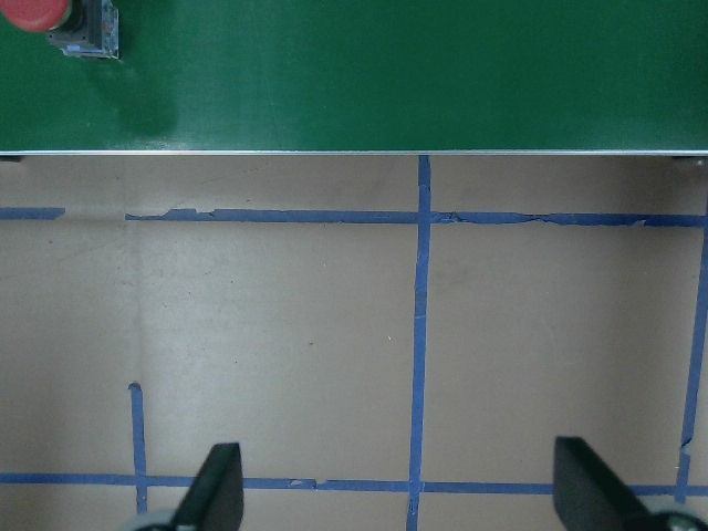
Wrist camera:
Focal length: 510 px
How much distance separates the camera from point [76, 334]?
~445 mm.
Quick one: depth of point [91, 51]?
~327 mm.
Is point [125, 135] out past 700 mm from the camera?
No.
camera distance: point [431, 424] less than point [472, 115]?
No.
